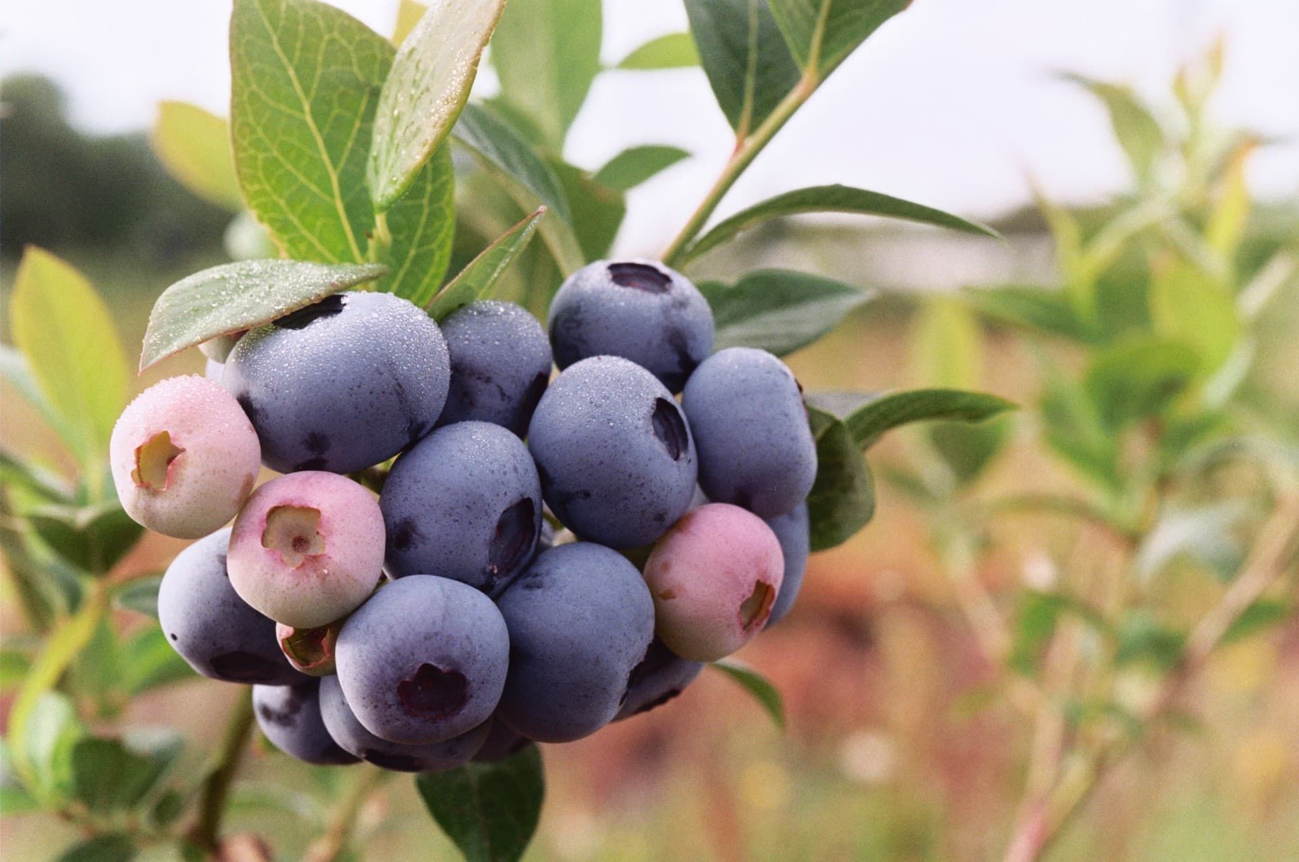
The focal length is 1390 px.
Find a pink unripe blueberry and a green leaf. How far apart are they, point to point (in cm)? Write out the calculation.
Pink unripe blueberry: pixel (183, 457), depth ≈ 9.6 cm
Green leaf: pixel (829, 206), depth ≈ 12.7 cm
Offset across the image ≈ 5.4 cm
Depth offset = 12.7 - 9.6 = 3.1 cm
Straight-line distance = sqrt(offset across the image^2 + depth offset^2) = sqrt(5.4^2 + 3.1^2) = 6.2 cm
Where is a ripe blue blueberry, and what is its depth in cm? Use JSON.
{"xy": [341, 383], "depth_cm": 10.0}
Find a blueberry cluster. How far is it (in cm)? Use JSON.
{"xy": [474, 515], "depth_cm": 10.0}
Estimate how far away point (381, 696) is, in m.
0.100
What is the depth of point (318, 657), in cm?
10.3
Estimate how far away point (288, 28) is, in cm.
11.1
